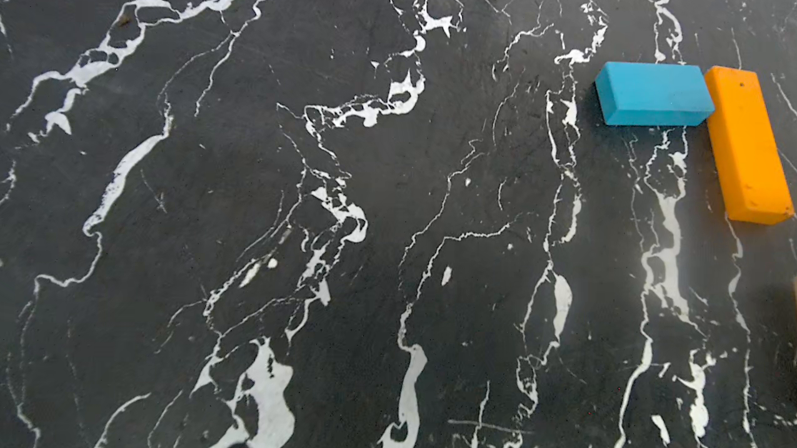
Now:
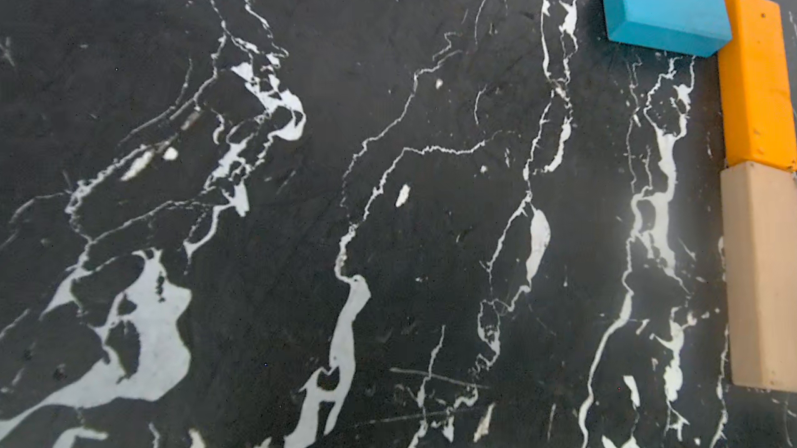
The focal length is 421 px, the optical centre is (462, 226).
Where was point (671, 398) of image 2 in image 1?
[699, 434]
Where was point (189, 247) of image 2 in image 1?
[289, 333]
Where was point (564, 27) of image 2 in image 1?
[566, 120]
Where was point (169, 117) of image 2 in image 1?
[270, 236]
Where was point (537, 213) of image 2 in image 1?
[559, 278]
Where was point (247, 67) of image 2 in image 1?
[322, 190]
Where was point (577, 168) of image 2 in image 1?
[590, 236]
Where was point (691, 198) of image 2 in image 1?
[697, 250]
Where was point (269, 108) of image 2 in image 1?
[340, 219]
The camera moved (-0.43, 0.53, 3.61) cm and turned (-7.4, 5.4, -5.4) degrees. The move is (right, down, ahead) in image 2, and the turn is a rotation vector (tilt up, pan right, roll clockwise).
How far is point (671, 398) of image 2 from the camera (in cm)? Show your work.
Same point in image 1: (699, 434)
Lens distortion: small, but non-square pixels can throw off triangulation
Depth ≈ 16.4 cm
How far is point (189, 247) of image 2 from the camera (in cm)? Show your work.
Same point in image 1: (289, 333)
Lens distortion: small
With the camera's turn undone = (289, 333) rotated by (7.4, -5.4, 5.4) degrees = (238, 261)
Shift in x = 238 - 189 = 49 px
Pixels from centre = 238 - 462 = -224 px
Depth = (focal length · move right - pixels from centre · move ahead) / shift = (421 · (-0.43) - (-224) · 3.61) / 49 = (-181.03 - (-808.64)) / 49 = 627.61 / 49 = 12.8 cm
